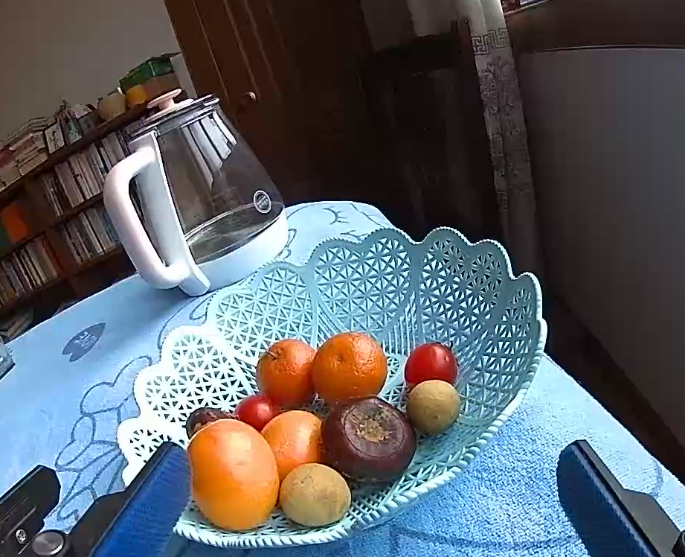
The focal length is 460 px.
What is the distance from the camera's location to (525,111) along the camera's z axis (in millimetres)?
1019

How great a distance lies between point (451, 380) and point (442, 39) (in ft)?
3.459

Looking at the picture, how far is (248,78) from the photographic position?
1.829 meters

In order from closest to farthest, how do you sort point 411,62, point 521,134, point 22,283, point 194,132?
point 194,132
point 521,134
point 411,62
point 22,283

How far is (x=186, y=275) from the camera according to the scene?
0.431 metres

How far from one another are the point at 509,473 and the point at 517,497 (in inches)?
0.51

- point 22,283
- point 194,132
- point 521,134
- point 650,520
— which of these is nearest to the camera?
point 650,520

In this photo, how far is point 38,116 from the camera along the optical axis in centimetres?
172.7

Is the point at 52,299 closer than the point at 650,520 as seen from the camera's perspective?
No

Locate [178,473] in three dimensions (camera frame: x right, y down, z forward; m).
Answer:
(-0.043, 0.049, 0.104)

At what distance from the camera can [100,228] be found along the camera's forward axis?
189.0cm

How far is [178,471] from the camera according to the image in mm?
104

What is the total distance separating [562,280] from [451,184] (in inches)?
16.36

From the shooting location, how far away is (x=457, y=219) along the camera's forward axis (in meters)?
1.313

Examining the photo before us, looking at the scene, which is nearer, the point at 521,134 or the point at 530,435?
the point at 530,435

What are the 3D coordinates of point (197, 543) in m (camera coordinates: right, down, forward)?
(-0.072, 0.125, 0.184)

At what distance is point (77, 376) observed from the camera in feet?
1.258

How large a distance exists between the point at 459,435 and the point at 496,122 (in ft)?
3.287

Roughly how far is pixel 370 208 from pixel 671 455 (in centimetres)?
76.5

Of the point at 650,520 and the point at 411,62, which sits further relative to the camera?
the point at 411,62

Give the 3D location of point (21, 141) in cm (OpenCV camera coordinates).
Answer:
(-145.6, -64.8, 163.1)

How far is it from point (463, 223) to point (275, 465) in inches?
48.01

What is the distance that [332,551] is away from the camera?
0.163 meters
